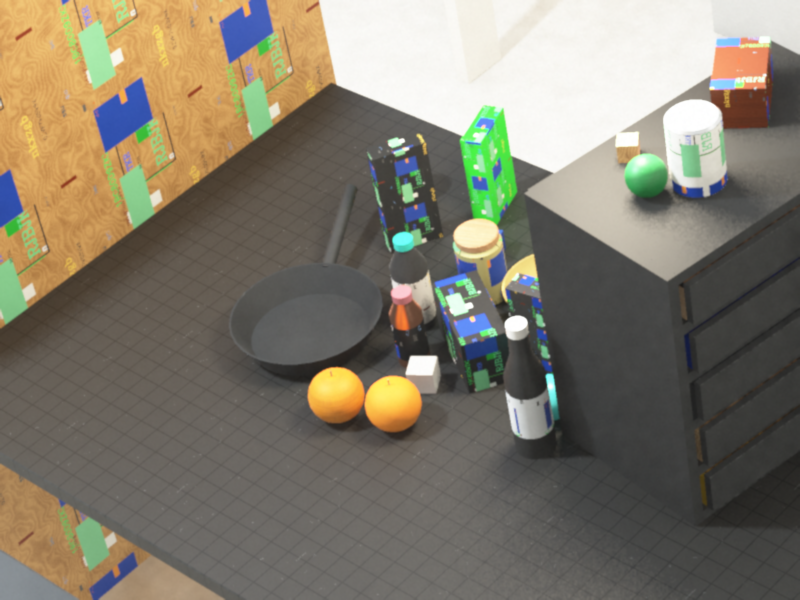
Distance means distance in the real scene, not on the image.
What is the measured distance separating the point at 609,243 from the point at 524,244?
73.6 cm

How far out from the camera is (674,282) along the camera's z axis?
307.7 cm

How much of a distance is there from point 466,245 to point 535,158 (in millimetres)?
1462

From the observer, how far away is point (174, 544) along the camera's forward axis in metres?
3.477

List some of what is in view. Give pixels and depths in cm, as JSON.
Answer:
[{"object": "ball", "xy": [646, 176], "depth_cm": 316.6}, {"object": "box", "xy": [405, 189], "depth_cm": 384.4}]

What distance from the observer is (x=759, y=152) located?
10.634ft

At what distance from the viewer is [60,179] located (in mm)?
3906

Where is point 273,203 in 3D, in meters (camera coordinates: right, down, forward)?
(-0.210, -0.160, 4.064)

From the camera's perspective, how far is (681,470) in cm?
329.2

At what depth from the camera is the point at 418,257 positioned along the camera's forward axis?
368.2 cm

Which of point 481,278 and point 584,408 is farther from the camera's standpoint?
point 481,278

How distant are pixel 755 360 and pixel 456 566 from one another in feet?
1.640

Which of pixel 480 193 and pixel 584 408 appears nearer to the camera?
pixel 584 408

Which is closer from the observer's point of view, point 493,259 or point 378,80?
point 493,259

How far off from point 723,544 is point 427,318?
657 millimetres

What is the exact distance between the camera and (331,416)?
11.751ft

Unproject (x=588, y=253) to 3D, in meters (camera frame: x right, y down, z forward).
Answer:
(0.246, -0.061, 3.194)

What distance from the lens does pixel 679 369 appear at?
10.380 ft
